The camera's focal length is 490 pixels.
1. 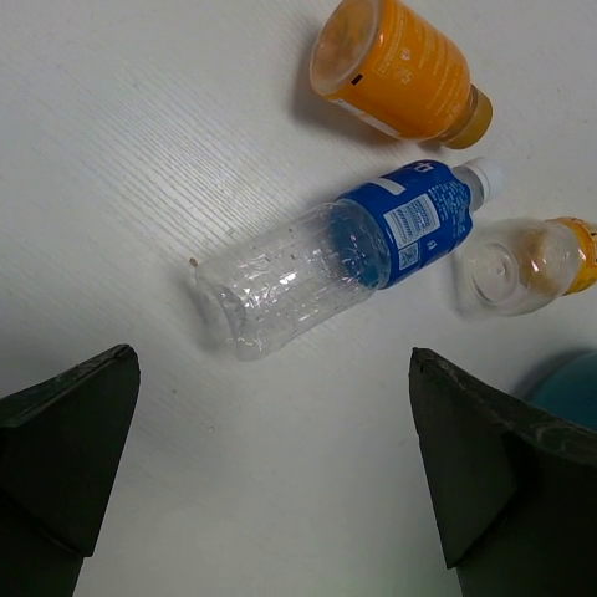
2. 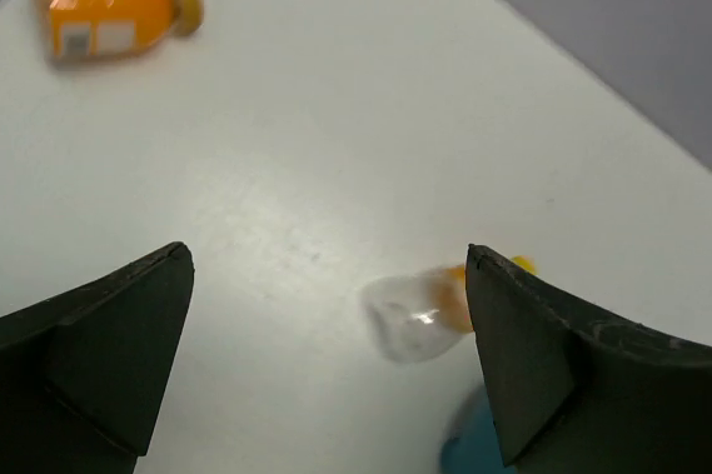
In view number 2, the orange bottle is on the left.
